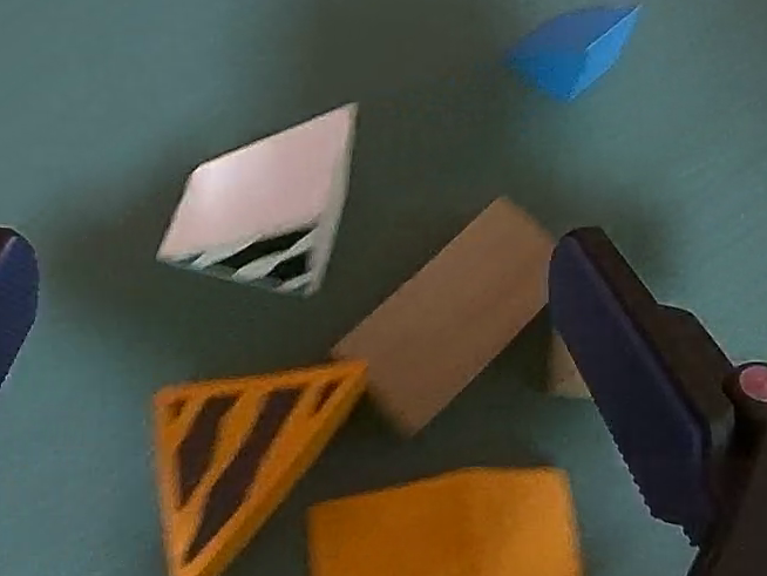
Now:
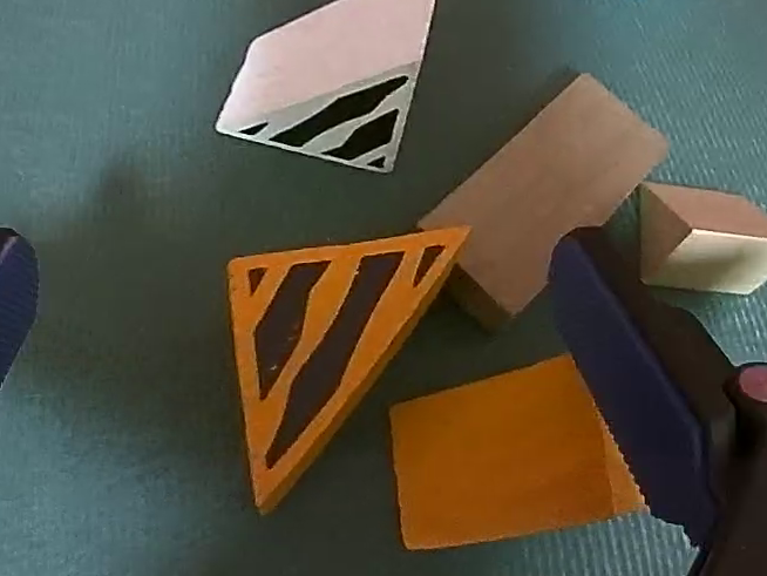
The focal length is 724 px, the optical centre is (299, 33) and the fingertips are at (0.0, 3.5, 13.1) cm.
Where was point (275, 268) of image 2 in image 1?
[194, 399]
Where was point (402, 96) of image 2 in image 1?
[318, 233]
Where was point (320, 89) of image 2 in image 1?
[247, 226]
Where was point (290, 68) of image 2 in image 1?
[223, 201]
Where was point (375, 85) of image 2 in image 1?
[286, 231]
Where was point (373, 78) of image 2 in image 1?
[290, 221]
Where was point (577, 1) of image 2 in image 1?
[503, 115]
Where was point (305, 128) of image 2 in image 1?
[233, 260]
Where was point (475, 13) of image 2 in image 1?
[399, 133]
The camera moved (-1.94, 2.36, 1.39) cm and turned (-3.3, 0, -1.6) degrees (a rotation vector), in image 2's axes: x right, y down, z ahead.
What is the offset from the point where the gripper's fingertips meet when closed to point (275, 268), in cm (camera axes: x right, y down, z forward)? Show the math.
In image 1: (194, 399)
Lens distortion: too large to triangulate
Depth by eye ≈ 11.4 cm
Right of the camera = (x - centre x) · depth / focal length = (275 - 299) · 11.4 / 724 = -0.4 cm
Down from the camera = (y - centre y) · depth / focal length = (268 - 33) · 11.4 / 724 = 3.7 cm
From the fingertips = (right, down, depth) - fingertips = (-0.4, 3.7, 11.4) - (0.0, 3.5, 13.1) = (-0.4, 0.2, -1.7) cm
Between the fingers? yes
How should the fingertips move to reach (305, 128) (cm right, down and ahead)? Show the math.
In image 1: (233, 260)
Lens distortion: too large to triangulate
Depth by eye ≈ 15.4 cm
Right of the camera = (x - centre x) · depth / focal length = (305 - 299) · 15.4 / 724 = 0.1 cm
Down from the camera = (y - centre y) · depth / focal length = (128 - 33) · 15.4 / 724 = 2.0 cm
From the fingertips = (right, down, depth) - fingertips = (0.1, 2.0, 15.4) - (0.0, 3.5, 13.1) = (0.1, -1.5, 2.3) cm
Between the fingers? no
